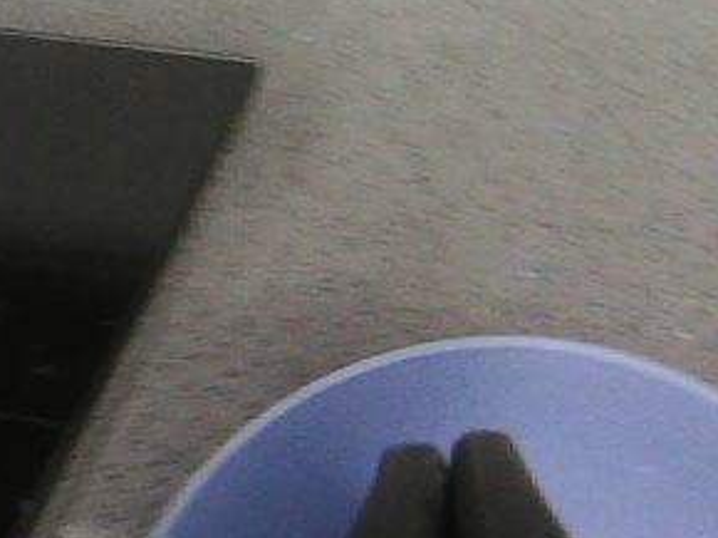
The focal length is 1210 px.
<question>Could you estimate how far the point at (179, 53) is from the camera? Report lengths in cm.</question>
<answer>47.3 cm from the camera.</answer>
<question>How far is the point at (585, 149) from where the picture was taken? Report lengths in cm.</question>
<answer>42.5 cm.</answer>
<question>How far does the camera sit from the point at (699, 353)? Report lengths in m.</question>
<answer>Its depth is about 0.358 m.</answer>
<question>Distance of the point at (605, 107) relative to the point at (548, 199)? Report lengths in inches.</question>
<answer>That's roughly 2.1 in.</answer>
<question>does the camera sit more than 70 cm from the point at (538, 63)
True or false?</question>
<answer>false</answer>
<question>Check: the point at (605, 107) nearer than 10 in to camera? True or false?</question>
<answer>false</answer>
